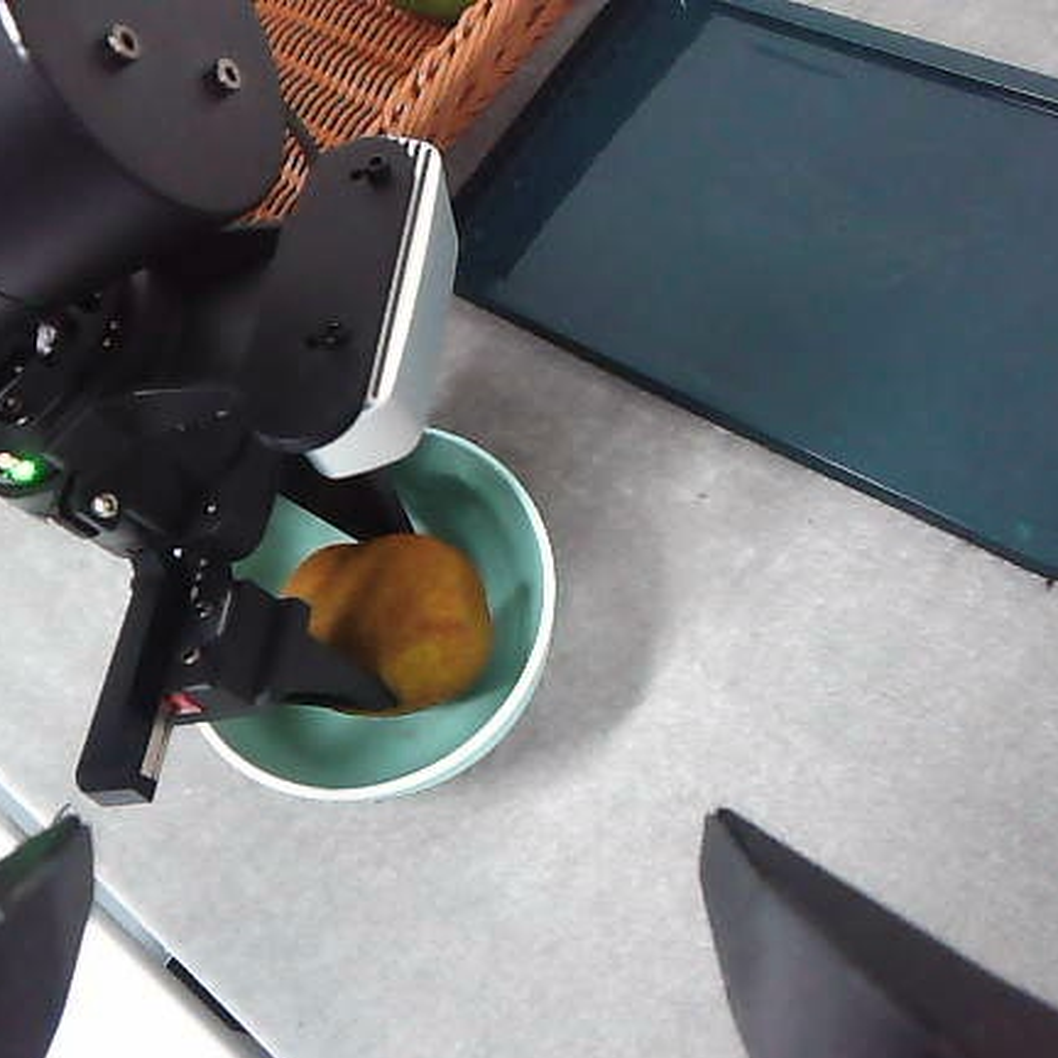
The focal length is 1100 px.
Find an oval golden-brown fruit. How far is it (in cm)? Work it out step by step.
Position in the image: (395, 601)
Edge pixels: (341, 544), (473, 685)
Size in the image = √((473 - 341)² + (685 - 544)²) = 193 px
Real size ≈ 5.9 cm
Depth = focal length · real size / size in the image = 1100 · 5.9 / 193 = 33.6 cm
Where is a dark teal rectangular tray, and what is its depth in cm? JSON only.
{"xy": [870, 243], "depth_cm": 38.0}
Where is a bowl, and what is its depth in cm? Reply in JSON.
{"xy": [314, 753], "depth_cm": 34.4}
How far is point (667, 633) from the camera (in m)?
0.354
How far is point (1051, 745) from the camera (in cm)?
31.0
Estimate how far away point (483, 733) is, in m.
0.304
